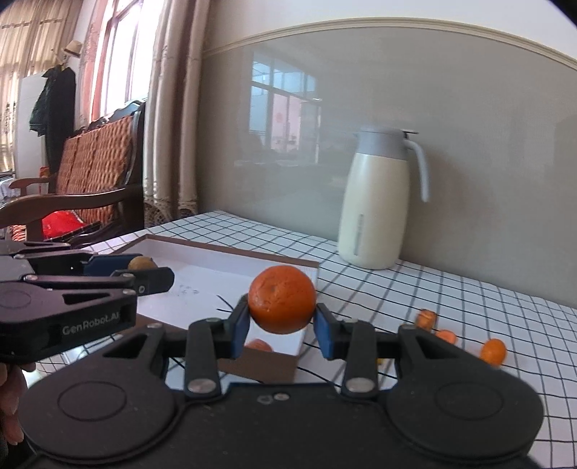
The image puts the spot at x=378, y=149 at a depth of 44 cm.
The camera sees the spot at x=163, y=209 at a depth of 81 cm.
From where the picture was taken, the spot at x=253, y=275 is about 44 cm away.
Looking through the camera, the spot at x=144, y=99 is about 92 cm away.
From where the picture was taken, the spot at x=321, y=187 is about 64 cm away.
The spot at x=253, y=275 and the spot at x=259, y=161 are 41 cm apart.
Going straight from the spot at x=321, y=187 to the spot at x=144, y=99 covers 88 cm.
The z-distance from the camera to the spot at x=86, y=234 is 79 cm.
